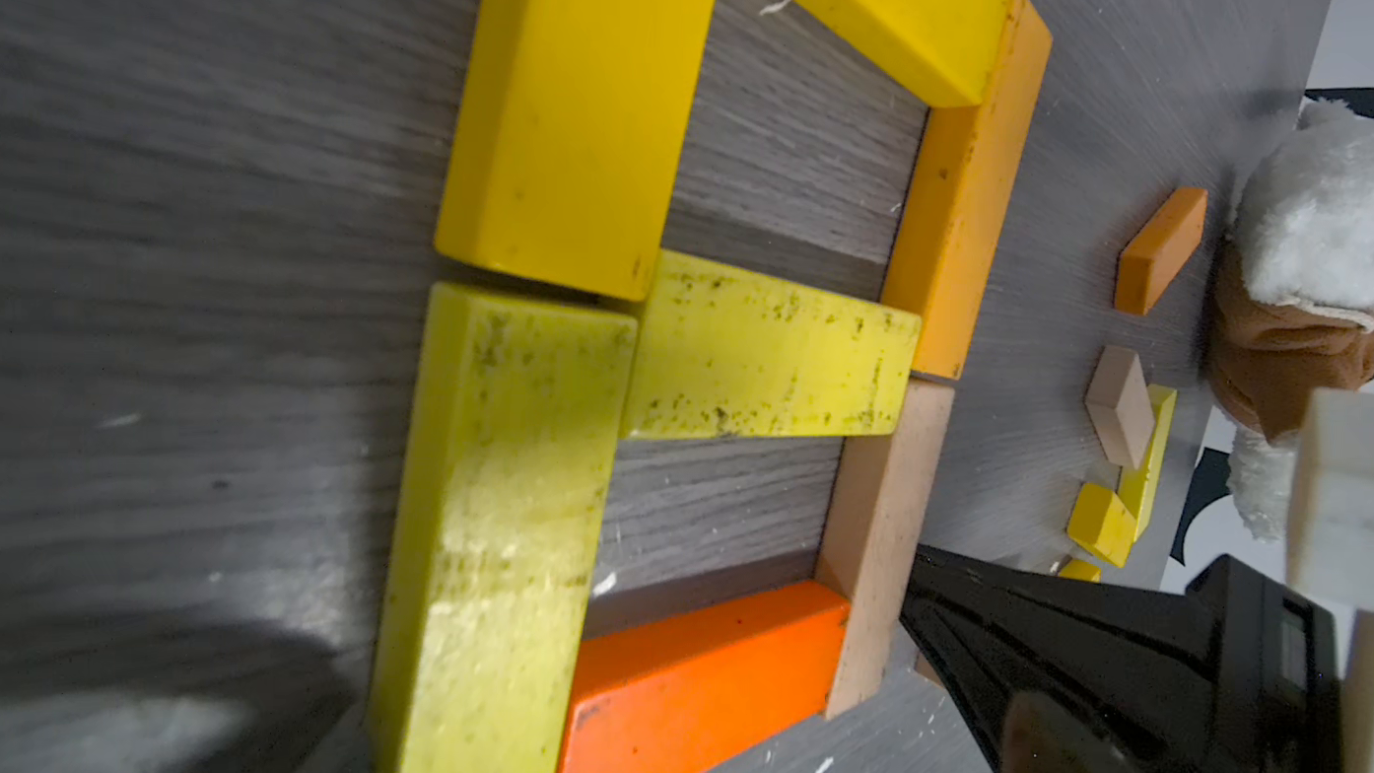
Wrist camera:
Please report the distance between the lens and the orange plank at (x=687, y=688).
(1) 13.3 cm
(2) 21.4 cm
1
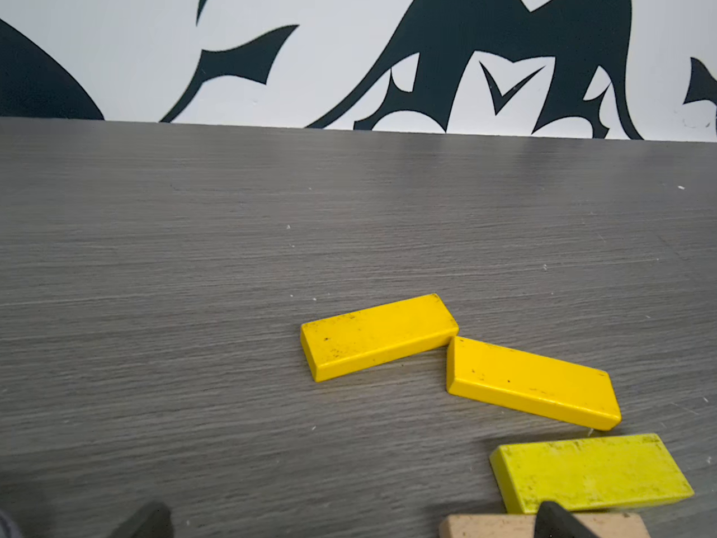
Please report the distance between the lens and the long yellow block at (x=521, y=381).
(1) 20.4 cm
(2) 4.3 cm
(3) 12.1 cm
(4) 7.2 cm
1
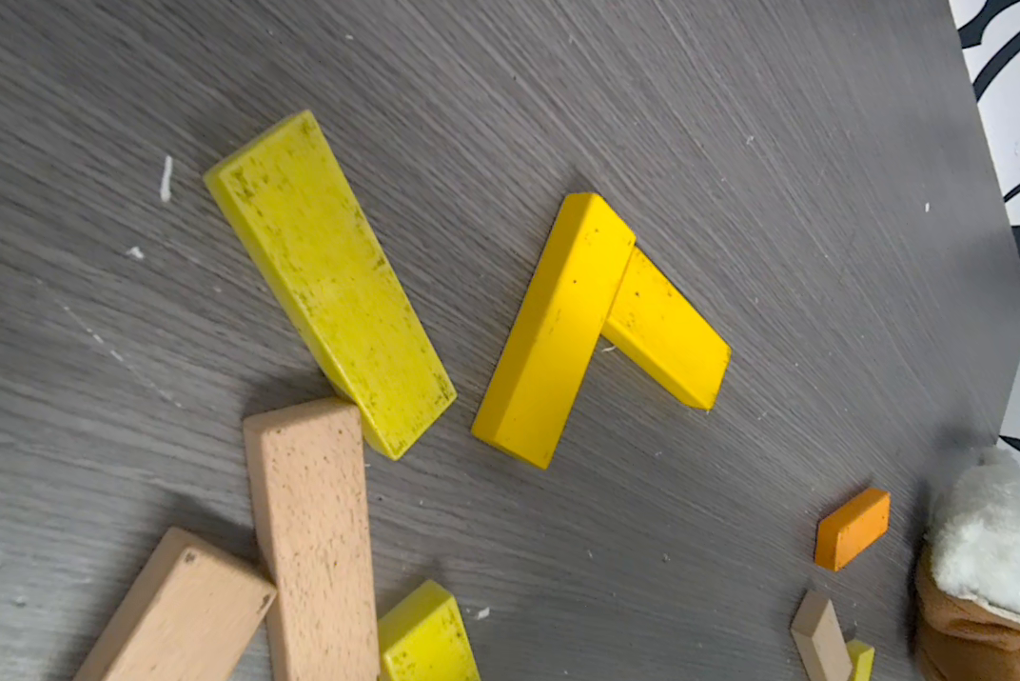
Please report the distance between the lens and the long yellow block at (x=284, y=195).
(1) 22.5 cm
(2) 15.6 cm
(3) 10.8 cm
2
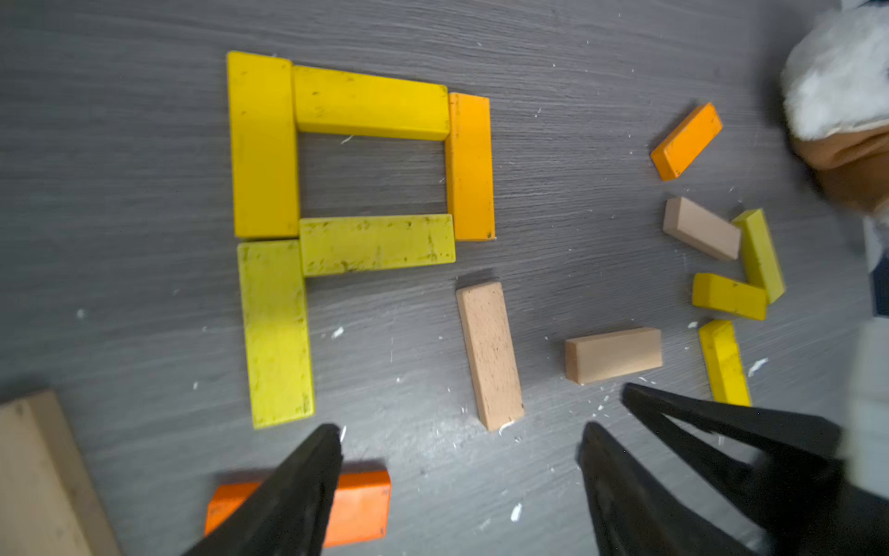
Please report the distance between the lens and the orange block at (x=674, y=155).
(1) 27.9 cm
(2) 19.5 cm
1
